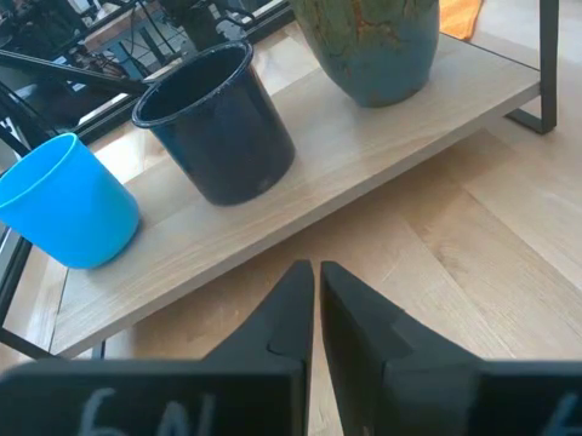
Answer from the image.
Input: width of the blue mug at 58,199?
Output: 7.7 cm
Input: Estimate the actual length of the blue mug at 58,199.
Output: 11.3 cm
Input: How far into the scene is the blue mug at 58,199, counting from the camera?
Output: 28.1 cm
